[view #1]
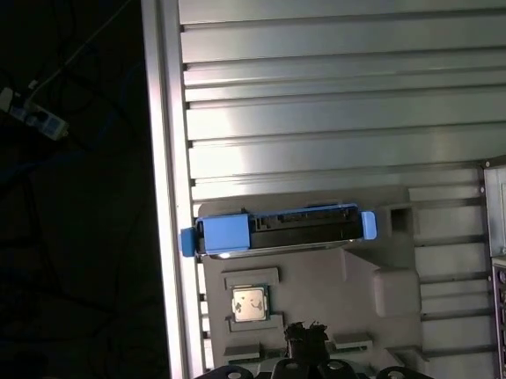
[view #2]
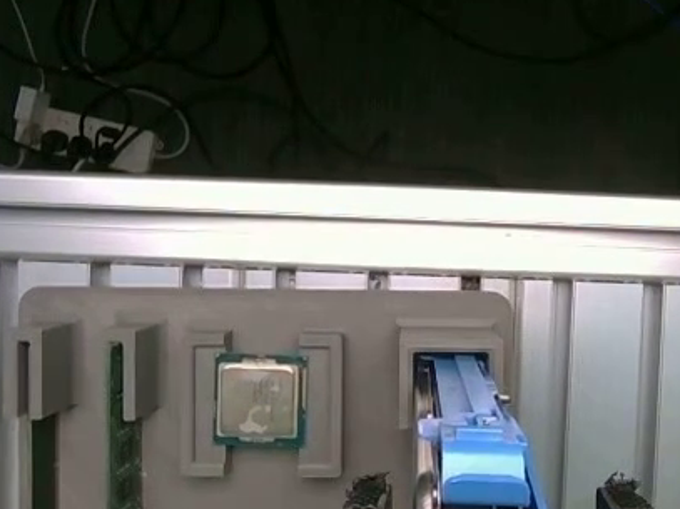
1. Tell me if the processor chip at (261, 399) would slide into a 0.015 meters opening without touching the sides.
No
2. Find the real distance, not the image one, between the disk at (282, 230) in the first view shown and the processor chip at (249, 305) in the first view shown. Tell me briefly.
Approximately 0.159 meters.
